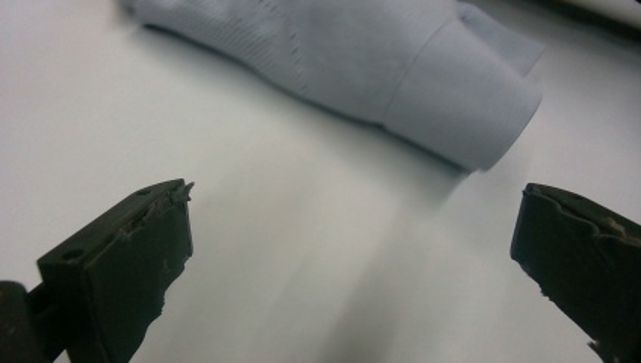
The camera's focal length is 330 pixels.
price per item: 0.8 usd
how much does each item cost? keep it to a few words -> 0.8 usd
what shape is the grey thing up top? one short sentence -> it's long and flattened, a bit like a tube.
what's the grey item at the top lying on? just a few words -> on a white surface
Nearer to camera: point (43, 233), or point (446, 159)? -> Point (43, 233).
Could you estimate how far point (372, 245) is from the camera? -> 6.2 inches.
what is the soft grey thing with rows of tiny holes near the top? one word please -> fabric
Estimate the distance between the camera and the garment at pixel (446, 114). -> 6.3 inches.
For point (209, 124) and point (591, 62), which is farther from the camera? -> Point (591, 62).
